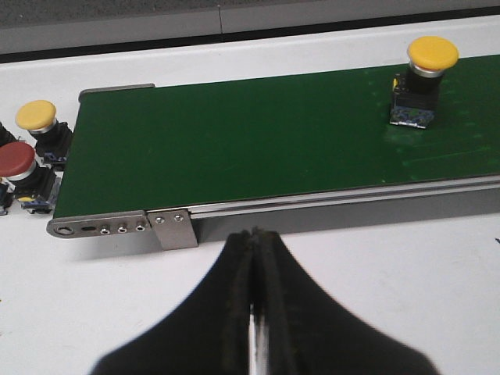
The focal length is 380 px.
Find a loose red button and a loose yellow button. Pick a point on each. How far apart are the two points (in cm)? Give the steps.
Loose red button: at (17, 161), depth ≈ 34.1 cm
Loose yellow button: at (37, 116), depth ≈ 37.4 cm
Difference across the image ≈ 4.4 cm
Depth difference = 37.4 − 34.1 = 3.3 cm
Total distance = √(difference across the image² + depth difference²) = √(4.4² + 3.3²) = 5.5 cm
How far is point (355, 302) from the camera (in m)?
0.33
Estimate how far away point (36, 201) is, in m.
0.37
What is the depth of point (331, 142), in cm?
35.0
